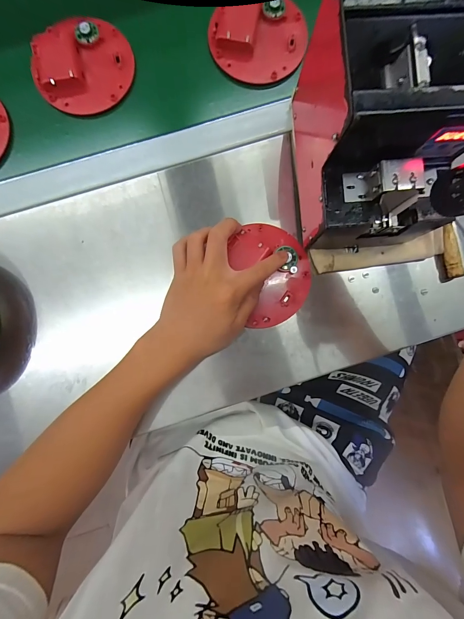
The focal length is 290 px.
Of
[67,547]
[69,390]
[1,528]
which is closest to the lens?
[1,528]

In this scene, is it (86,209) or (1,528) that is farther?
(86,209)

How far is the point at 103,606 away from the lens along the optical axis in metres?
0.191

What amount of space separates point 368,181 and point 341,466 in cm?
39.3

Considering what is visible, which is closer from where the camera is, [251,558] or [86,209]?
[251,558]

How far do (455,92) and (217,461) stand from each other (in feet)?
1.360

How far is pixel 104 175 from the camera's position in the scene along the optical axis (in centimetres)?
34.7

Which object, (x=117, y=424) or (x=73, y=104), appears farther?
(x=73, y=104)

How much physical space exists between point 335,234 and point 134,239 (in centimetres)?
23.7

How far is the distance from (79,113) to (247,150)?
0.213 metres

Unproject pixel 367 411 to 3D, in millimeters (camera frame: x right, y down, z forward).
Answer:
(230, 173, 485)

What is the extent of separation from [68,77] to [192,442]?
0.467 meters

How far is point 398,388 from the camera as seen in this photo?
0.508m

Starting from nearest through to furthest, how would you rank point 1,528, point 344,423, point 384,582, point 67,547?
point 384,582
point 1,528
point 67,547
point 344,423

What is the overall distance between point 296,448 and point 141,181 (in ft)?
1.359

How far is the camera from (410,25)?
221 mm

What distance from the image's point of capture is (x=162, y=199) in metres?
0.349

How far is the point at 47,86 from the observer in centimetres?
34.0

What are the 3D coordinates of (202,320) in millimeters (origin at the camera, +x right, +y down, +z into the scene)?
(-29, 11, 283)

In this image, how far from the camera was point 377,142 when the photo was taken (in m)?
0.251

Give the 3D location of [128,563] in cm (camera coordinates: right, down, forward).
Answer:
(-7.9, 19.6, 22.0)

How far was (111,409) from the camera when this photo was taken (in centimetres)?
27.8

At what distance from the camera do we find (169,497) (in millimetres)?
282
